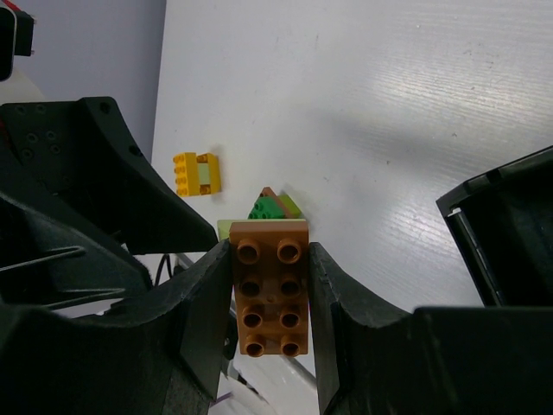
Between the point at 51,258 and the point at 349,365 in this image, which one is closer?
the point at 349,365

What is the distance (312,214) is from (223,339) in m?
0.284

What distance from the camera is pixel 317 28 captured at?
14.51 inches

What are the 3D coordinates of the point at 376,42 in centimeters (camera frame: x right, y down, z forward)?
(8.9, -15.6, 32.2)

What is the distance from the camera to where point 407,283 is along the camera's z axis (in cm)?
32.3

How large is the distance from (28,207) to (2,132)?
0.173 ft

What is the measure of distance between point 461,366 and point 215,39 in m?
0.550

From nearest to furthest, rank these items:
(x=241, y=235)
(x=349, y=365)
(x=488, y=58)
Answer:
(x=349, y=365), (x=241, y=235), (x=488, y=58)

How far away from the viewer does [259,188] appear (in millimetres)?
462

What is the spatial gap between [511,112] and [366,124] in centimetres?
12.3

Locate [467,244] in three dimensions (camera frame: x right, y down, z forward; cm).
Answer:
(13.4, 2.8, 24.5)

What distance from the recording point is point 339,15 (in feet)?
1.139

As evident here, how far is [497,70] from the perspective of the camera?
25.5 centimetres

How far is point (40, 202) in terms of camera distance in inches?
5.82

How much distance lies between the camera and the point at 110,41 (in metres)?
0.597

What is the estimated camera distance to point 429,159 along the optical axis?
297 millimetres

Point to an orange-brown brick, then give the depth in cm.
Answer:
[270, 298], 14.3 cm

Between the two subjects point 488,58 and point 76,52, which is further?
point 76,52
